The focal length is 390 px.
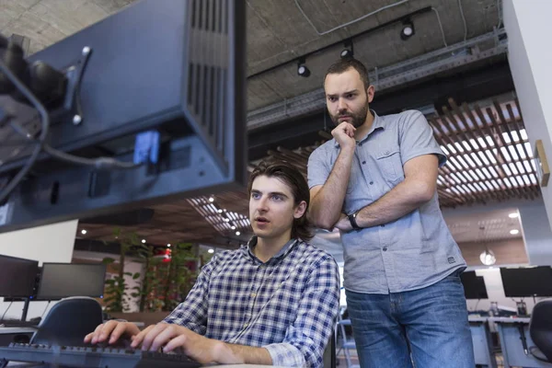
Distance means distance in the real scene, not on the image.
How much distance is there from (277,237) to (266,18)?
317cm

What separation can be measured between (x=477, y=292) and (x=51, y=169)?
6622mm

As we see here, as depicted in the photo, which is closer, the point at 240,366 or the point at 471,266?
the point at 240,366

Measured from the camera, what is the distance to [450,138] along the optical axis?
5.48 m

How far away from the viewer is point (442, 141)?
18.3 feet

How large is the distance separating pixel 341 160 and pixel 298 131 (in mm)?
4165

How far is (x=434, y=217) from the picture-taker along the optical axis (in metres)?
1.35

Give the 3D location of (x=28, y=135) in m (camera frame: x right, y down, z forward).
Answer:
(-0.37, -0.07, 0.59)

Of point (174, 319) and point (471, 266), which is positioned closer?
point (174, 319)

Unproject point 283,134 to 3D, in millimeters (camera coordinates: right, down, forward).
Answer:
(110, -695, 5562)

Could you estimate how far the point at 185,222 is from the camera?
34.1 ft

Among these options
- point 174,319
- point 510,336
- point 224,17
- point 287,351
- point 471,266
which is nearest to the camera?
point 224,17

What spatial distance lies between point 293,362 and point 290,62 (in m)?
4.18

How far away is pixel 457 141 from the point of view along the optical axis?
5586 millimetres

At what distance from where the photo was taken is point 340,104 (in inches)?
56.1

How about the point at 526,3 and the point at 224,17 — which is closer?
the point at 224,17

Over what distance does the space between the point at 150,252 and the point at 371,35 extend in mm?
4133

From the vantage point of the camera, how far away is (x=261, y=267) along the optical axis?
1.34m

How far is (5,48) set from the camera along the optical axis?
0.56 meters

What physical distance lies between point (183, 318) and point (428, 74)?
4063mm

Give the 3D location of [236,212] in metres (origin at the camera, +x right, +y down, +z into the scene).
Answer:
(-0.96, 0.71, 9.62)

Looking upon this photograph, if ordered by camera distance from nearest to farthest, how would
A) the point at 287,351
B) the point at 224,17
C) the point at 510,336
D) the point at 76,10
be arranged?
the point at 224,17
the point at 287,351
the point at 76,10
the point at 510,336

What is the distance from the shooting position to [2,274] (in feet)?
11.8
